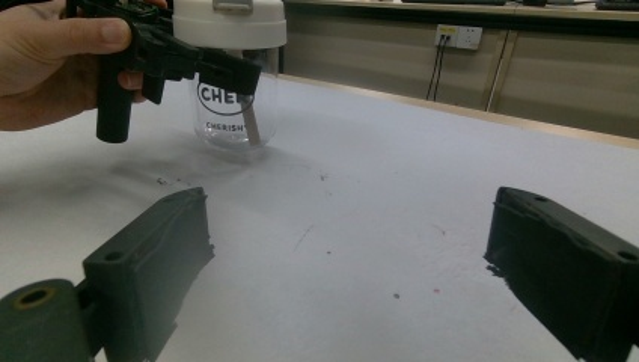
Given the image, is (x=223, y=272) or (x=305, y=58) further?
(x=305, y=58)

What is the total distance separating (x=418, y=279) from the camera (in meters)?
0.18

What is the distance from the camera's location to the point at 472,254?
0.644 ft

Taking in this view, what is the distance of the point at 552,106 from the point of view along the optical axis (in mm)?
1282

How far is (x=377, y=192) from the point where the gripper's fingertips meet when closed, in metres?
0.14

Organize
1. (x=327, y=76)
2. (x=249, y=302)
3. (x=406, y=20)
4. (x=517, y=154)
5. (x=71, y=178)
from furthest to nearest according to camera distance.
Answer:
(x=327, y=76) > (x=406, y=20) > (x=517, y=154) > (x=71, y=178) > (x=249, y=302)

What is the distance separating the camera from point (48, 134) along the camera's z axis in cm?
34.4

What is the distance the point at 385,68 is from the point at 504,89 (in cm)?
51.2

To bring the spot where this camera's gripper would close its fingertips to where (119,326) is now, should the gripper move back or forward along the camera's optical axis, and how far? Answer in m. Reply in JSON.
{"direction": "back", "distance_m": 0.050}

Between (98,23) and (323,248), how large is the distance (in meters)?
0.19

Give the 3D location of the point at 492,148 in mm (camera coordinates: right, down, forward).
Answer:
(169, -31, 319)

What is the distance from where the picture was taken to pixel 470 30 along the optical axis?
129.5cm

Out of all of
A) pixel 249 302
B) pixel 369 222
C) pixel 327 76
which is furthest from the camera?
pixel 327 76

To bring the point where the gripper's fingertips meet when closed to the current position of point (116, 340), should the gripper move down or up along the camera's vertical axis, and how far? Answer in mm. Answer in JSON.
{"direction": "down", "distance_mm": 24}

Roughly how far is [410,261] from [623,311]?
13.2cm

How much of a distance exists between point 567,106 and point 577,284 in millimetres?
1527

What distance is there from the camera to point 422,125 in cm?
36.9

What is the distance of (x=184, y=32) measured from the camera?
0.23 meters

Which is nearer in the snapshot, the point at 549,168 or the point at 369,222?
the point at 369,222

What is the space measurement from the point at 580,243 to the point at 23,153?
0.41m

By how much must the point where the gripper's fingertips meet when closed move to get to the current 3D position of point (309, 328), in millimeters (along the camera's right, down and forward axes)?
(-13, 63, 42)

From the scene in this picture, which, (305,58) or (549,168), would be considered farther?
(305,58)

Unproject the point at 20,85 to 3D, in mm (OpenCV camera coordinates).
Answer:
(-184, -59, 201)

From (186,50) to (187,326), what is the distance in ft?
0.54

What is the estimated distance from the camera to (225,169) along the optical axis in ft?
0.93

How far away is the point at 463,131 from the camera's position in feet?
1.17

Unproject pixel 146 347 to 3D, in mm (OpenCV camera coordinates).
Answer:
(-34, 33, 65)
